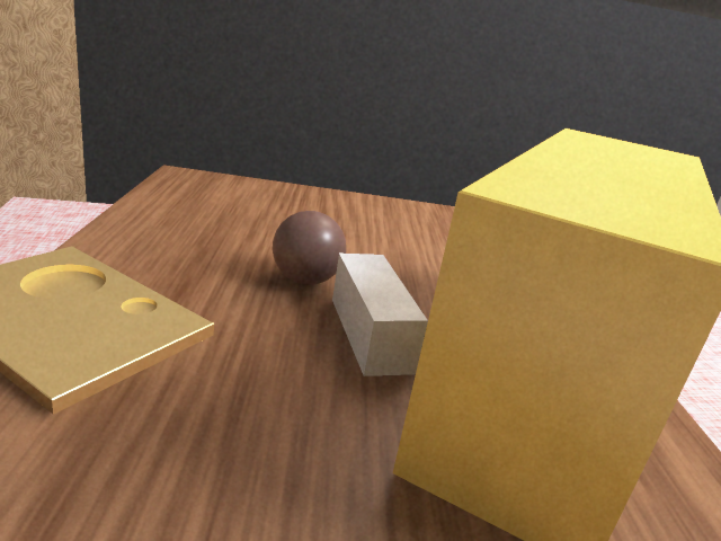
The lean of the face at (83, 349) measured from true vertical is 90°.
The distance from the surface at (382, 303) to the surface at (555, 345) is 143 millimeters.
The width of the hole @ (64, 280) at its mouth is 50 millimeters.
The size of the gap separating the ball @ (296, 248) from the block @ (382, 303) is 7 millimeters.
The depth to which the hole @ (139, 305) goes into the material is 3 millimeters.
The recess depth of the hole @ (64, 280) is 5 millimeters.
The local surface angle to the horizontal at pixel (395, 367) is 90°.
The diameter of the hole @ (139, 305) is 21 millimeters.
